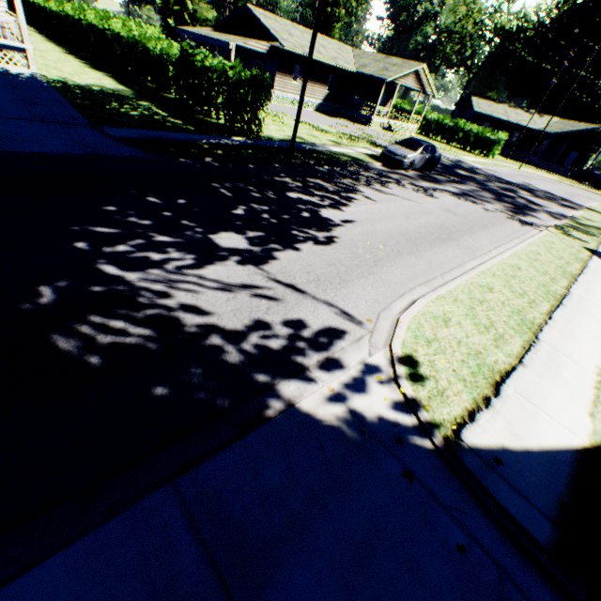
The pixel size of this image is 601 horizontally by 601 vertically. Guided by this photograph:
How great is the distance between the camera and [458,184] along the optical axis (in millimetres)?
19000

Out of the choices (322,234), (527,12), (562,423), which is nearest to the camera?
(562,423)

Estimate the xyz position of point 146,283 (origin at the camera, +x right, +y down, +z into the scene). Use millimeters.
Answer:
(-2553, -289, 4996)

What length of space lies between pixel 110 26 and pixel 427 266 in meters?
29.2

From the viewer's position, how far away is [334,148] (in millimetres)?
18062

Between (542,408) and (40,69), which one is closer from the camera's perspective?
(542,408)

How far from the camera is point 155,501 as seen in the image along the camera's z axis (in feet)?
8.94

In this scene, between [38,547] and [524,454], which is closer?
[38,547]

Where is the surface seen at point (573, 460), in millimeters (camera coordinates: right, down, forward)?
(3720, 2183, 4098)

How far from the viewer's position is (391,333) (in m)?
5.46

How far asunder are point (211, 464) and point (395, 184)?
15.1 m

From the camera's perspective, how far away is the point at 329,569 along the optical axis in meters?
2.61

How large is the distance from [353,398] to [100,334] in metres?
3.50

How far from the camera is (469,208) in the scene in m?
14.5

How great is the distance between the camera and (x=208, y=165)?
34.2 ft

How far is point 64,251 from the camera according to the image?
16.9ft

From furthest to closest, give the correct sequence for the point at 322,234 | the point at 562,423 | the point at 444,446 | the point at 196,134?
the point at 196,134, the point at 322,234, the point at 562,423, the point at 444,446

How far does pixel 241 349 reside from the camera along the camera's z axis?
436 centimetres

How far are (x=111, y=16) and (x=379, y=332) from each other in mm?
34023

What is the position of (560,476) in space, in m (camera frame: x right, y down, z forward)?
(3.33, 2.26, 3.86)

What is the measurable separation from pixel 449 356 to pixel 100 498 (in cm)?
511

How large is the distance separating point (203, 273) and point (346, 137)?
22.3m

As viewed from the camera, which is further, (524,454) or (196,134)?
(196,134)
